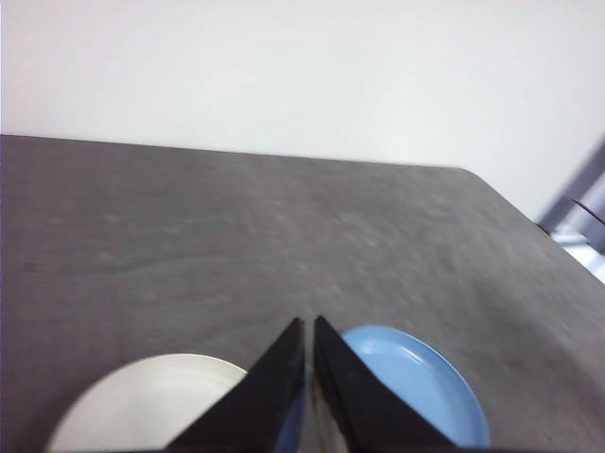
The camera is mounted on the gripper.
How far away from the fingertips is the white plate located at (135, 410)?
That's about 346 millimetres.
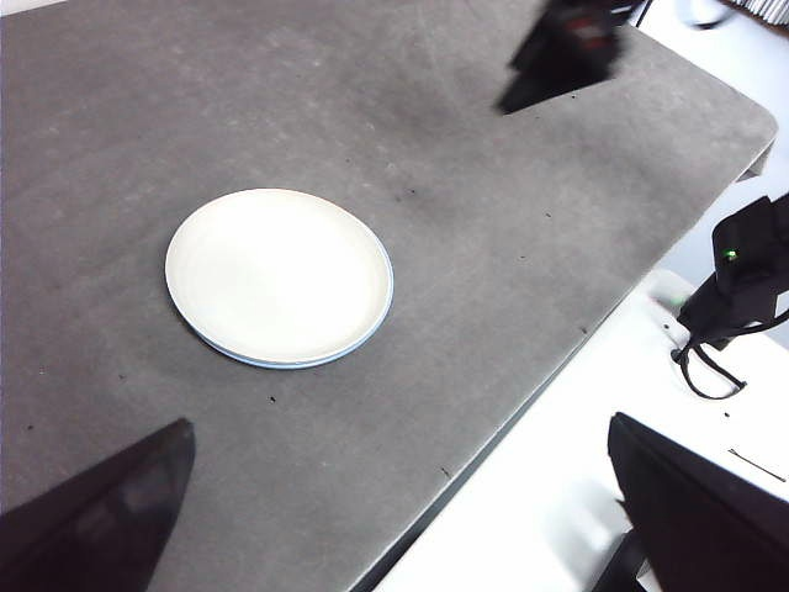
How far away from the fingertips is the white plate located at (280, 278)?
That's about 434 millimetres.
